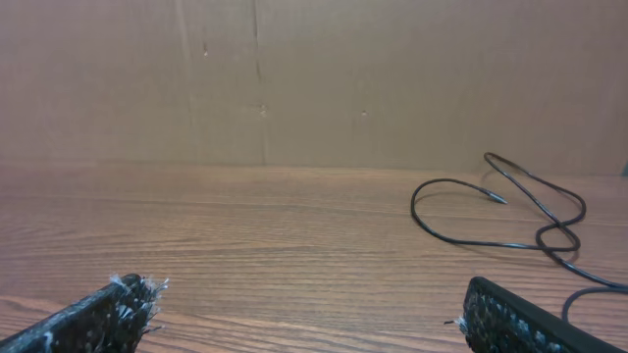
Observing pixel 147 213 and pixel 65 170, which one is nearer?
pixel 147 213

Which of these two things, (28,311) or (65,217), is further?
(65,217)

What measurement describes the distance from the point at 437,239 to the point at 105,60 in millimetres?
673

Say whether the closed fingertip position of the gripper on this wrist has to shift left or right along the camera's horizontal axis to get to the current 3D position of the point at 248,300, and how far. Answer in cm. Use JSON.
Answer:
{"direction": "left", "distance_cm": 6.5}

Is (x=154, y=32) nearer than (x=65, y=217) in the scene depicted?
No

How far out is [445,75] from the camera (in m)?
0.544

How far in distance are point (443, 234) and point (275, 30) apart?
0.428 meters

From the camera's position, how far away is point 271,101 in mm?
603

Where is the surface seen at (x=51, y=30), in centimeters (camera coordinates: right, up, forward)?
(-49.6, 27.5, 60.2)

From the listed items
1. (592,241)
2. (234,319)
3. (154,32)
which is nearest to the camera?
(234,319)

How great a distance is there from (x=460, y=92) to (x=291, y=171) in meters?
0.337

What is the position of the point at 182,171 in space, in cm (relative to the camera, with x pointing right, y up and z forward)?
(-26.1, 0.8, 64.3)

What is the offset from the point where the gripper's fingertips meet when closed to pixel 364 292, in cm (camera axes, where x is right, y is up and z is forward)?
(5.7, -9.1, 24.4)

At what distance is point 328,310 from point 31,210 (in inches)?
20.29

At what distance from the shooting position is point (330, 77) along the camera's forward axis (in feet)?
1.875

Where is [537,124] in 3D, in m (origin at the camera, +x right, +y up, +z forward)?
(0.400, 0.090, 0.557)

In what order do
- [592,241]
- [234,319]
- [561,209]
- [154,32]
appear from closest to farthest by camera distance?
[234,319] < [592,241] < [561,209] < [154,32]

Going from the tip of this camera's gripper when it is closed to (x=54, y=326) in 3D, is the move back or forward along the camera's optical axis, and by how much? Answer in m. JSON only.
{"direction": "back", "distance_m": 0.032}

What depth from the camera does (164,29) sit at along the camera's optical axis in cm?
57.4

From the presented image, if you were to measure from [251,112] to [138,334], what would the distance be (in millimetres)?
561

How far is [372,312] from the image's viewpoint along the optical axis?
314 mm

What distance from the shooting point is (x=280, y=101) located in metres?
0.601

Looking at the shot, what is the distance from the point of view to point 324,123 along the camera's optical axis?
60.7 cm

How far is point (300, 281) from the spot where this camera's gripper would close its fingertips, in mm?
273

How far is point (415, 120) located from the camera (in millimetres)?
582

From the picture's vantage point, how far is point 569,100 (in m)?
0.534

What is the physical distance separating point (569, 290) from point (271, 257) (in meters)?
0.329
